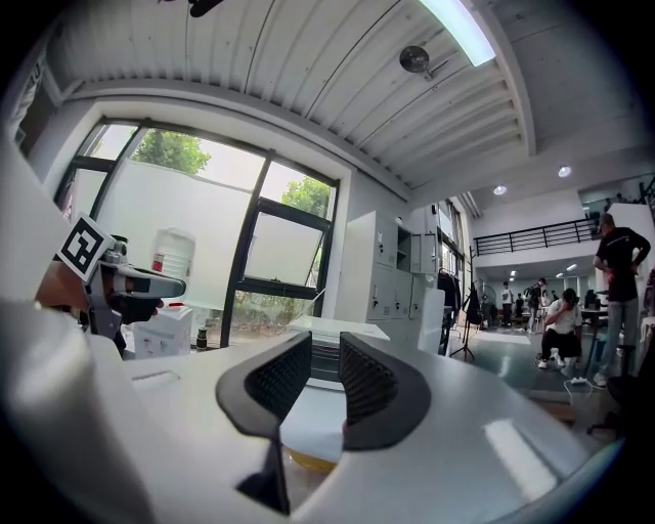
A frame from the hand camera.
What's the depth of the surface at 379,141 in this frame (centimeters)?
150.2 cm.
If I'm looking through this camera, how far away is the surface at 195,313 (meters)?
1.108 m.
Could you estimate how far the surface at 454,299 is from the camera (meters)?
2.290 m.
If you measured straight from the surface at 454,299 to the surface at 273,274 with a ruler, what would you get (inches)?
120.1 in.
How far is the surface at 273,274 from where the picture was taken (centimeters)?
163.7 cm.
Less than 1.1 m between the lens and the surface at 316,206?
No.
